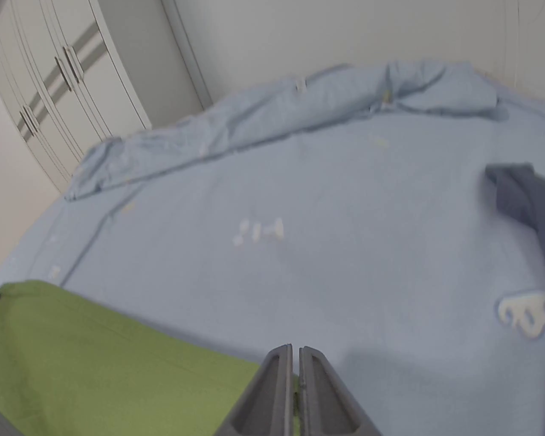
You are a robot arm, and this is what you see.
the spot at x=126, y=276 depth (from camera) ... 21.8 cm.
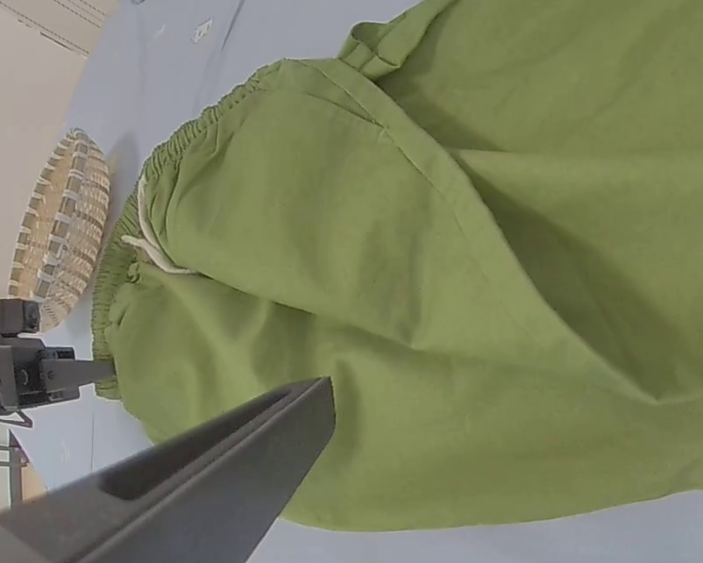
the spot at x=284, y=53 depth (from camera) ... 37.4 cm.
